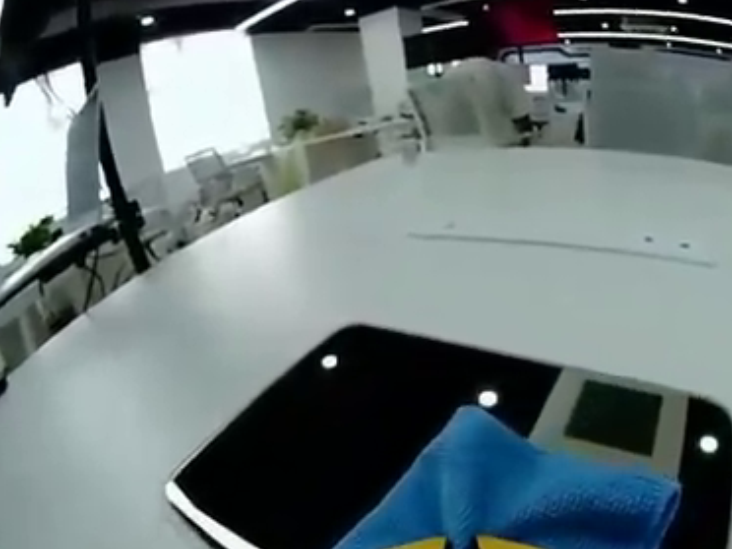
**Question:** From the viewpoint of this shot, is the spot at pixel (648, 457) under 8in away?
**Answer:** Yes.

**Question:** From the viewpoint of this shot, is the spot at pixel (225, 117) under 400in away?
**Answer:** Yes.

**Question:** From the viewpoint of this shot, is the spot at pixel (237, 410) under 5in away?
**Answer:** No.

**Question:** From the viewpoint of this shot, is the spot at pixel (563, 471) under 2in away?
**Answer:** No.

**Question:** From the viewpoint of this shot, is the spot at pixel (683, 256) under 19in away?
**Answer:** Yes.

